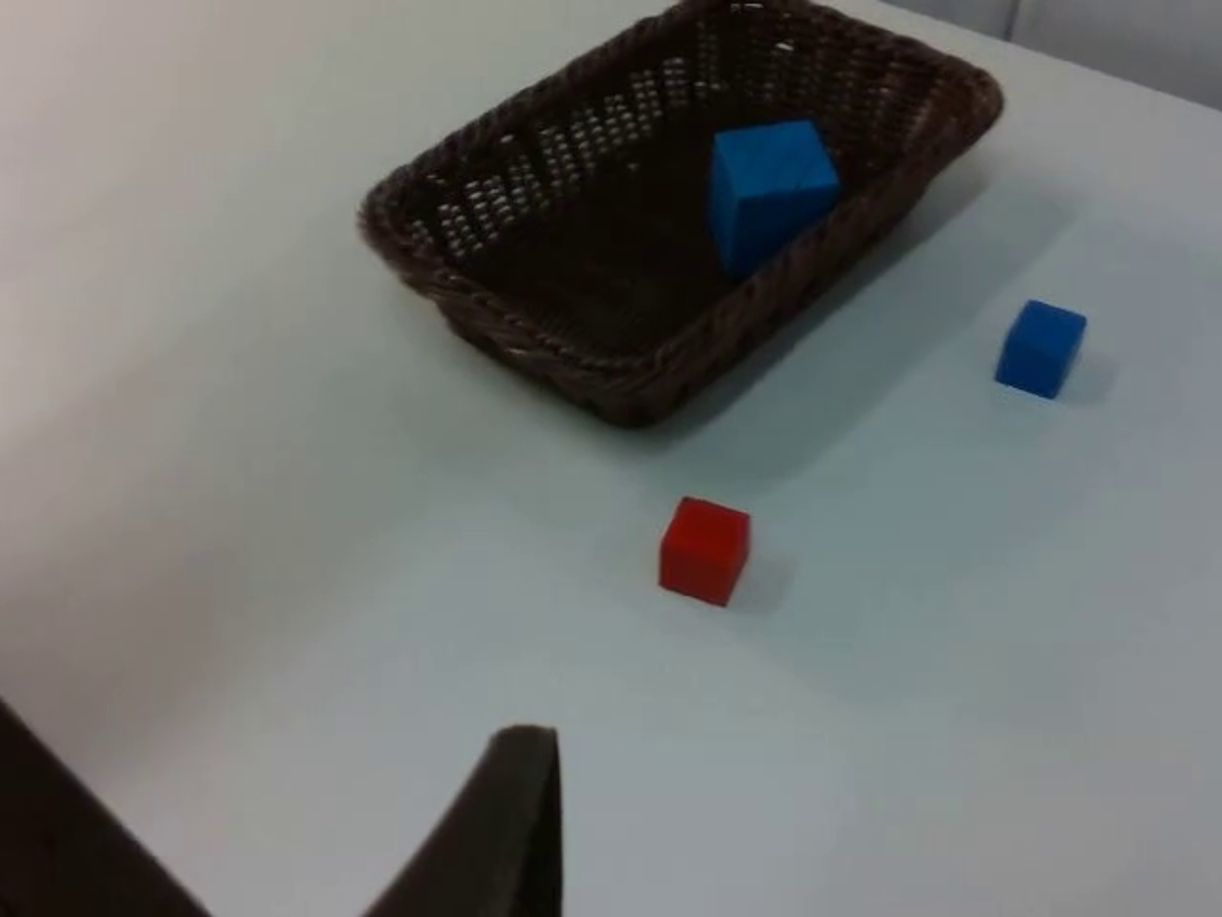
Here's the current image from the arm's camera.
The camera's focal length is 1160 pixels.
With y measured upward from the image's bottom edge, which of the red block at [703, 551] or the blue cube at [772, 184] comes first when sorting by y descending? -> the blue cube
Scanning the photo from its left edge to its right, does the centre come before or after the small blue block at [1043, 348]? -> before
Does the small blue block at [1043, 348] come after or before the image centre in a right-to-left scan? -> before
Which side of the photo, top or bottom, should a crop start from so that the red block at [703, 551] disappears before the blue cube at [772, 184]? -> bottom
